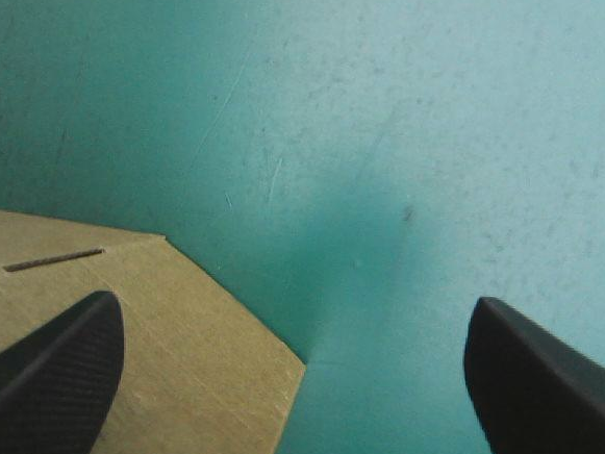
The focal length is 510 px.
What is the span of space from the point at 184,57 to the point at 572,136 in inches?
7.96

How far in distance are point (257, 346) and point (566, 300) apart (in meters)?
0.153

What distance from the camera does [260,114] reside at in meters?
0.272

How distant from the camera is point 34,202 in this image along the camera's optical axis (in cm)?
28.9

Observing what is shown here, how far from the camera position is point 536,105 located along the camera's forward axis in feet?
0.839

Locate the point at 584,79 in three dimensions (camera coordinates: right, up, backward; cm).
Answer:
(13.7, 7.2, -25.2)

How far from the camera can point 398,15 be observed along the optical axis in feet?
0.854

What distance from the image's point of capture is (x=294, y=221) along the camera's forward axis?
273 mm

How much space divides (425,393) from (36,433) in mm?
219

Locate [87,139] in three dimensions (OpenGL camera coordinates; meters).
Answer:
(-0.120, 0.049, -0.283)

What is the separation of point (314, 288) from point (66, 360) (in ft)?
0.612

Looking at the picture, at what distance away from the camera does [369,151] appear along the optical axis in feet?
0.875

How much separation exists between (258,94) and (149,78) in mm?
62

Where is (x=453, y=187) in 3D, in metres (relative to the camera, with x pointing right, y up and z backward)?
(0.076, 0.020, -0.263)

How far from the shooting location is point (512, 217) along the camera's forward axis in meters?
0.261

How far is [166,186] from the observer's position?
0.918 feet

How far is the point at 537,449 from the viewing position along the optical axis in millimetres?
95

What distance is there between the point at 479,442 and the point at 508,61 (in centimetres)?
19.1
